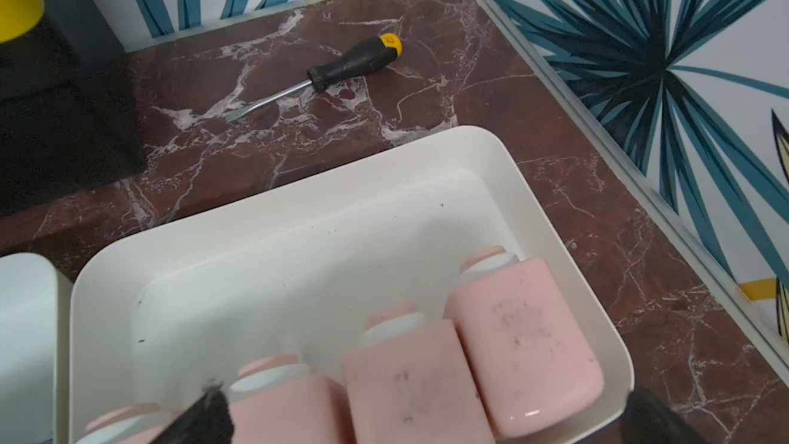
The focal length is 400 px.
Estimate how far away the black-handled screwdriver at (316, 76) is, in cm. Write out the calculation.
True span ~ 14.5 cm
Edges: (245, 105), (401, 43)
Span in pixels = sqrt((401 - 245)**2 + (105 - 43)**2) = 168 px
Distance from the camera = focal length * true span / span in pixels = 400 * 14.5 / 168 = 34.5 cm
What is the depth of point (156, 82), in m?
0.355
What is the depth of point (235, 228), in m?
0.264
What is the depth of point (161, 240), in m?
0.246
